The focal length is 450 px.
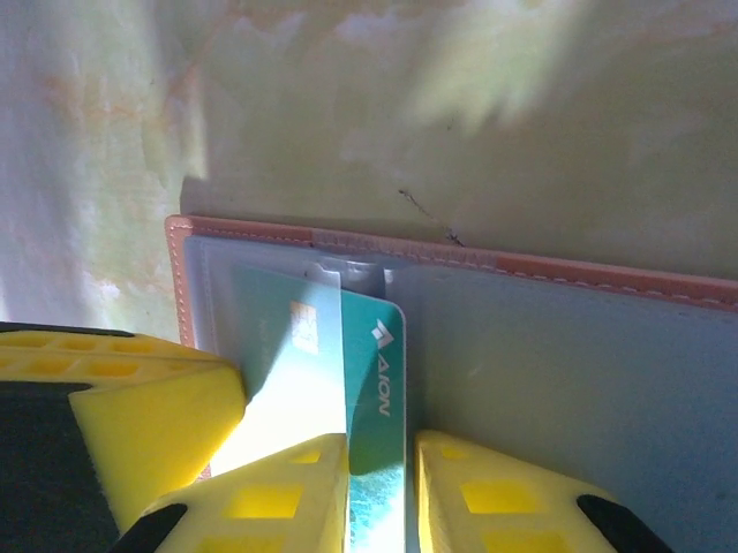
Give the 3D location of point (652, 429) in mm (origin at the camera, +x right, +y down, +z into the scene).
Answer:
(42, 23, 67)

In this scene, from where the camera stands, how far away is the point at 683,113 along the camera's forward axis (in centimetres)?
5.6

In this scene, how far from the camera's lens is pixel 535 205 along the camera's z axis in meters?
0.07

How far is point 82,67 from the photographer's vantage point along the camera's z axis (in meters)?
0.15

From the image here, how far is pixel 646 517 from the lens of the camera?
0.07 meters

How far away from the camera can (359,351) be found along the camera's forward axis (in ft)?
0.29

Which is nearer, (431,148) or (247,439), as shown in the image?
(431,148)

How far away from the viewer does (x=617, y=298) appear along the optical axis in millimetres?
65

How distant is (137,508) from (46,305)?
19.8 centimetres

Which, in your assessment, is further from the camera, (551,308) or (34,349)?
(34,349)

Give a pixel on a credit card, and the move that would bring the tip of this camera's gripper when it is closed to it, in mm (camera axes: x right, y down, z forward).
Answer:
(375,393), offset (-1, -13, -4)

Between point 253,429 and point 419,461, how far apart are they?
5.9 cm

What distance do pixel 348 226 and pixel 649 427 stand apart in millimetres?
64

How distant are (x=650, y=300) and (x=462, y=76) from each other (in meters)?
0.04

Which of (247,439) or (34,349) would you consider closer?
(34,349)

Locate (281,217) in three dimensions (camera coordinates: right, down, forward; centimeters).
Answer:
(-2.1, -1.4, 10.6)

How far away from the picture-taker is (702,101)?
0.06m

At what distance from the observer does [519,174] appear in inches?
2.77
